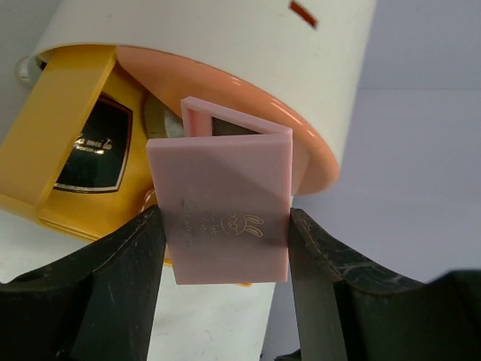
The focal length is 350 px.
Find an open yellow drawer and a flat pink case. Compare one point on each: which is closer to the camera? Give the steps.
Open yellow drawer: at (39, 166), depth: about 16.1 cm
Flat pink case: at (228, 210), depth: about 13.8 cm
Compare the depths: 13.8 < 16.1
Closer: flat pink case
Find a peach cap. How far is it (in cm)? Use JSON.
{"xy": [263, 103], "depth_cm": 17.4}
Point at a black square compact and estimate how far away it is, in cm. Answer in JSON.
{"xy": [95, 148], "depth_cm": 22.9}
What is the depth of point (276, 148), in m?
0.12
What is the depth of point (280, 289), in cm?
83.3
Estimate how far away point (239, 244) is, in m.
0.15
